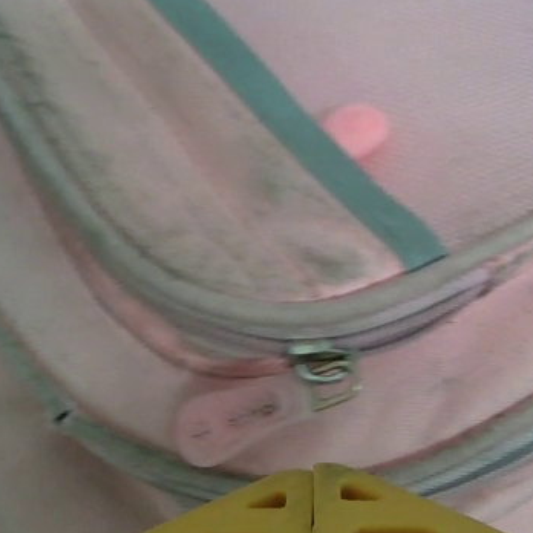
Advance the TCP 0.09m along its approach direction: would it remain short of the bag seen at x=186, y=224? Answer yes or no. Answer: no
How far to the left or right of where the gripper is pointing is the bag seen at x=186, y=224? Answer: Maybe 0.026m to the left.
